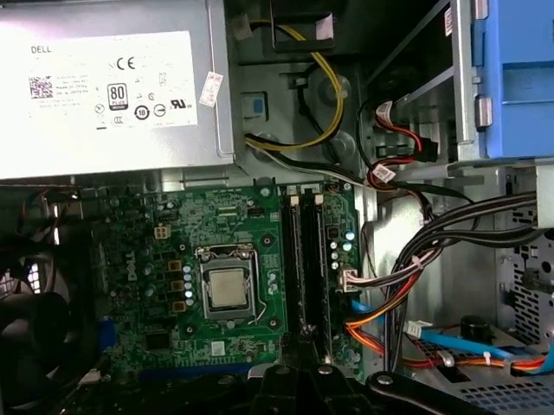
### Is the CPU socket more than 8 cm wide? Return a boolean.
False

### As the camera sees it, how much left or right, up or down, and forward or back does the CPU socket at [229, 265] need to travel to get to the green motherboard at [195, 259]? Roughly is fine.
Left 3 cm / up 0 cm / forward 0 cm.

